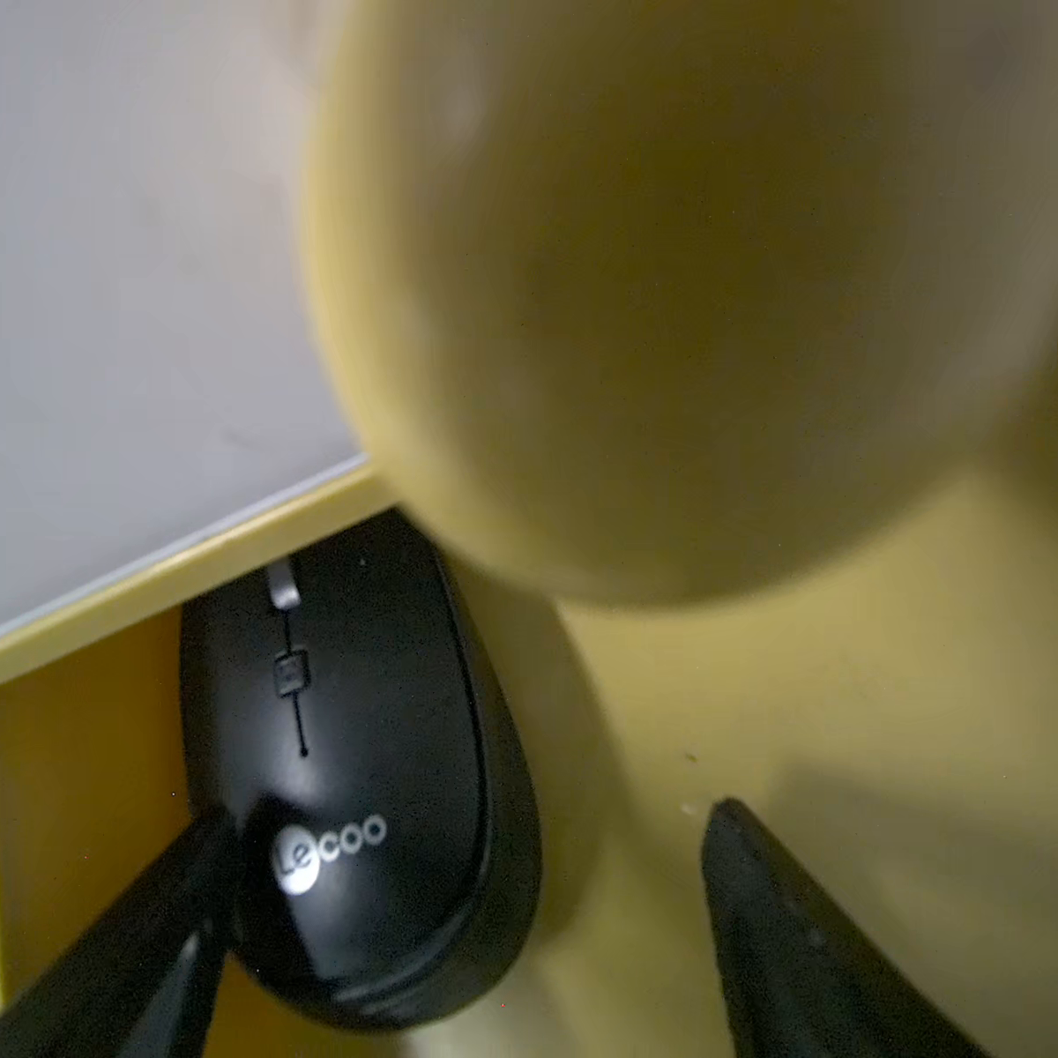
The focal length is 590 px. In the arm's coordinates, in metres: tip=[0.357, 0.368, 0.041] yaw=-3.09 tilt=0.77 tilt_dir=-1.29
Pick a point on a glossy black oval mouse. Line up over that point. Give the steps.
Glossy black oval mouse: at (353, 743)
Where the gripper would land: (468, 851)
Gap right in the picture ≈ -0.017 m
Gap up in the picture ≈ 0.015 m
Picture right, in the arm's axes = (cos(yaw), sin(yaw)) = (cos(-3.09), sin(-3.09)) = (-0.999, -0.052)
Picture up, in the arm's axes = (-sin(yaw), cos(yaw)) = (0.052, -0.999)
Move = gap right × picture right + gap up × picture up = -0.017 × (-0.999, -0.052) + 0.015 × (0.052, -0.999) = (0.018, -0.014) m
New position = tip + move = (0.357, 0.368) + (0.018, -0.014) = (0.375, 0.354) m
Length of the move = √(0.018² + (-0.014)²) = 0.023 m
Lined up already (within 0.02 m)? 0.023 ≥ 0.02, so no
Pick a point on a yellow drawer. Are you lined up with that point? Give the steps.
Yellow drawer: at (1017, 718)
Where the gripper would land: (468, 851)
Gap right in the picture ≈ 0.091 m
Gap up in the picture ≈ 0.019 m
Picture right, in the arm's axes = (cos(yaw), sin(yaw)) = (cos(-3.09), sin(-3.09)) = (-0.999, -0.052)
Picture up, in the arm's axes = (-sin(yaw), cos(yaw)) = (0.052, -0.999)
Move = gap right × picture right + gap up × picture up = 0.091 × (-0.999, -0.052) + 0.019 × (0.052, -0.999) = (-0.090, -0.024) m
New position = tip + move = (0.357, 0.368) + (-0.090, -0.024) = (0.267, 0.344) m
Length of the move = √((-0.090)² + (-0.024)²) = 0.093 m
Lined up (within 0.02 m)? 0.093 ≥ 0.02, so no
